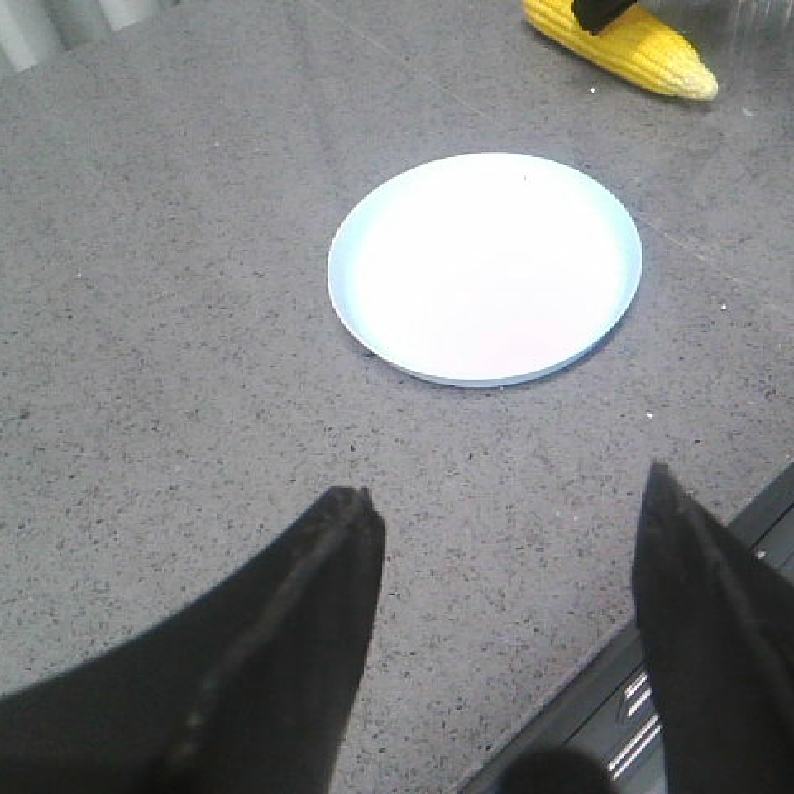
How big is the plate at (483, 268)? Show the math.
Real size ≈ 18.1 cm
Edges: (328, 269), (640, 269)
Size in pixels = 640 − 328 = 312 px
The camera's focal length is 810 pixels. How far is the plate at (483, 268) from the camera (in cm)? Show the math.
Distance = focal length × real size / size in pixels = 810 × 18.1 / 312 = 47.0 cm
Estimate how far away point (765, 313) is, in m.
0.461
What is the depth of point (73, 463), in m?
0.421
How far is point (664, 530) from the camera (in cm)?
11.3
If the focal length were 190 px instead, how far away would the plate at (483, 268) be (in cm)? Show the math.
Distance = focal length × real size / size in pixels = 190 × 18.1 / 312 = 11.0 cm
